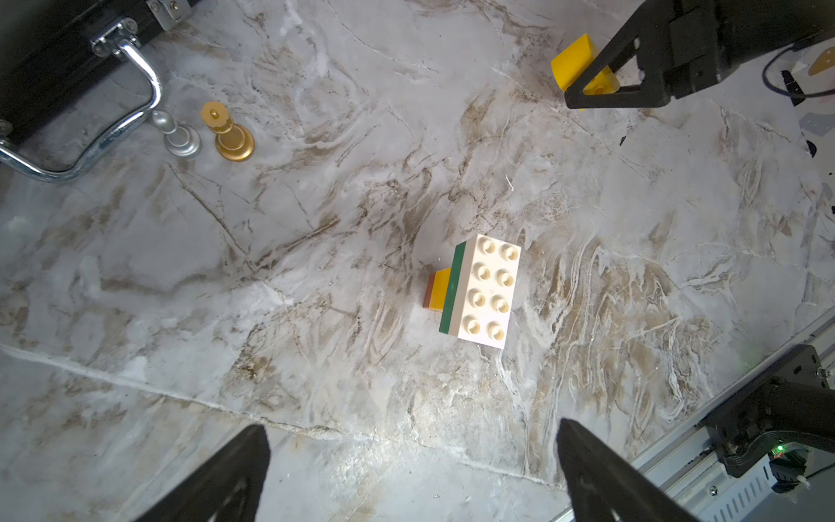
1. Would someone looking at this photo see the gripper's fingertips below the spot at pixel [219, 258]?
Yes.
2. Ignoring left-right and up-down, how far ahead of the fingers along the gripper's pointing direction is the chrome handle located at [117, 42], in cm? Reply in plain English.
Counting only the direction the gripper points, the chrome handle located at [117, 42] is ahead of the jaw tips by 19.4 cm.
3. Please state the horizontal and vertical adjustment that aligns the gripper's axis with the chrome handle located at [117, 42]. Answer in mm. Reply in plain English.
The alignment correction needed for the chrome handle located at [117, 42] in gripper coordinates is 210 mm left and 130 mm up.
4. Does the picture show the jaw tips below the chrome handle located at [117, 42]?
Yes.
